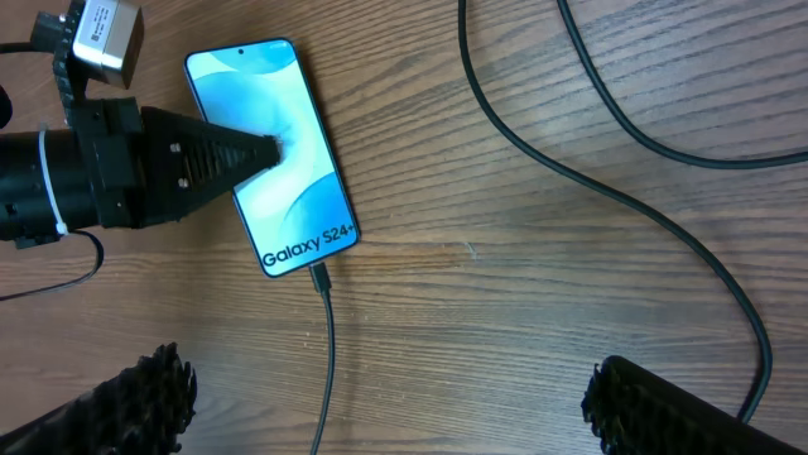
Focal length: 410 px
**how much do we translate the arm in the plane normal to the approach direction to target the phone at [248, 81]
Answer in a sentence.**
To center the phone on the tool axis, the gripper moves 106 millimetres left and 45 millimetres up.

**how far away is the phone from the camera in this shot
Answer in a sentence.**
In camera coordinates, the phone has a depth of 280 millimetres.

